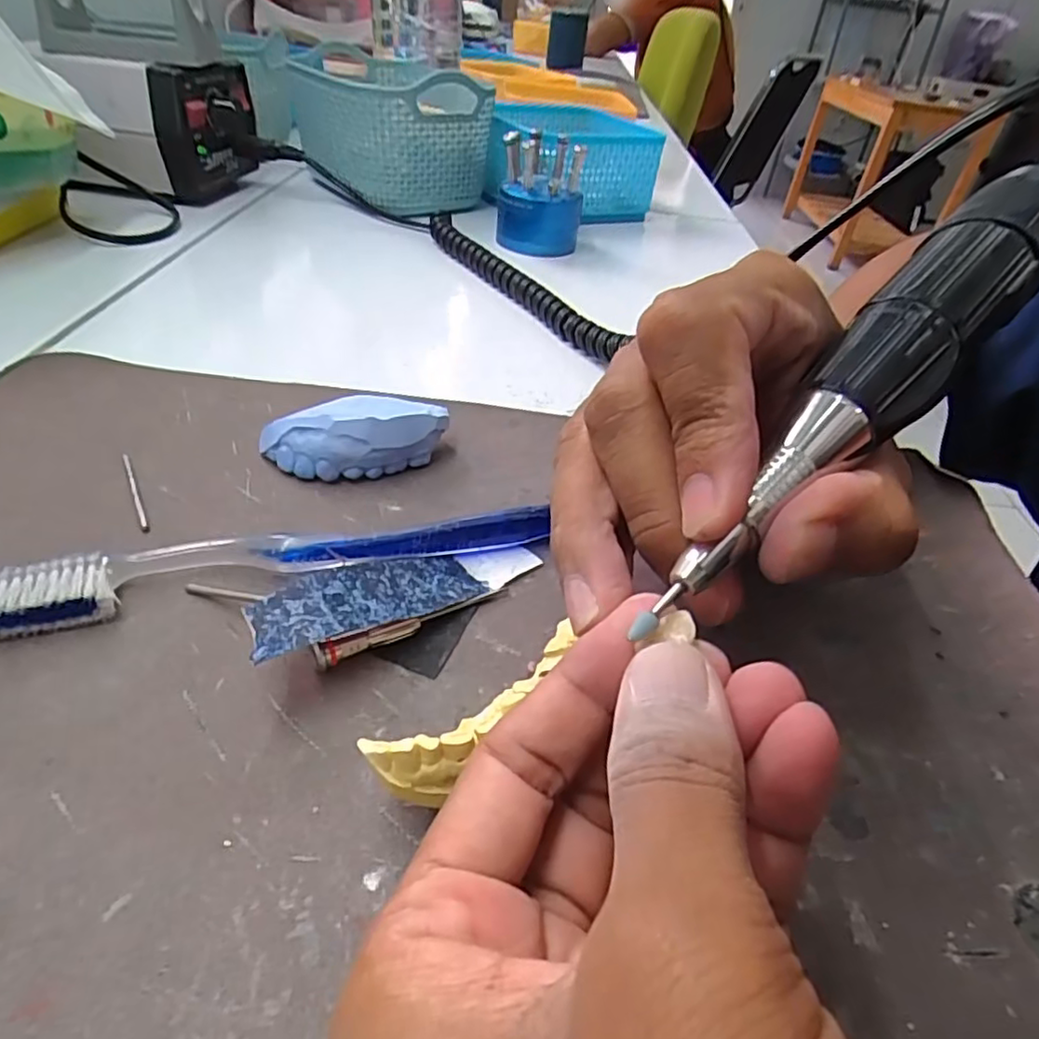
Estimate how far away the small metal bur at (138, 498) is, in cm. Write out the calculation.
Endpoints: (123, 453), (147, 534)
True size ≈ 2.9 cm
Size in pixels = √((147 − 123)² + (534 − 453)²) = 84 px
Focal length ≈ 640 px
Distance from the camera = focal length × true size / size in pixels = 640 × 2.9 / 84 = 22.1 cm
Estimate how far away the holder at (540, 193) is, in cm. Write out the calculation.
Endpoints: (540, 131), (540, 257)
True size ≈ 9.0 cm
Size in pixels = 257 − 131 = 126 px
Distance from the camera = focal length × true size / size in pixels = 640 × 9.0 / 126 = 45.7 cm
